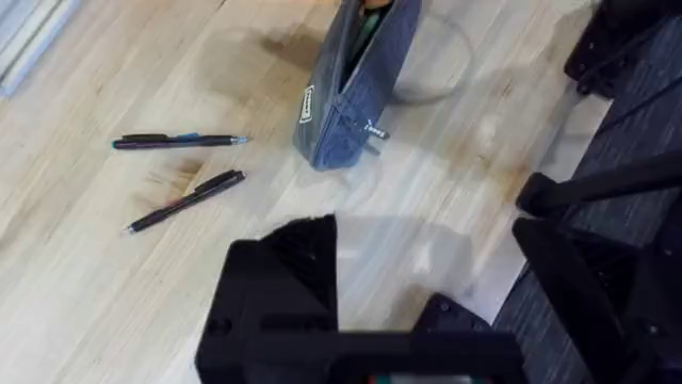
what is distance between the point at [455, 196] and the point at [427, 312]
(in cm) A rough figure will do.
Roughly 13 cm.
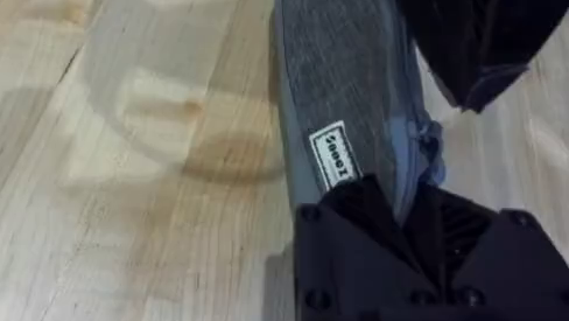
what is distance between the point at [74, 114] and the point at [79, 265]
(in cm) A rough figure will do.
Roughly 9 cm.
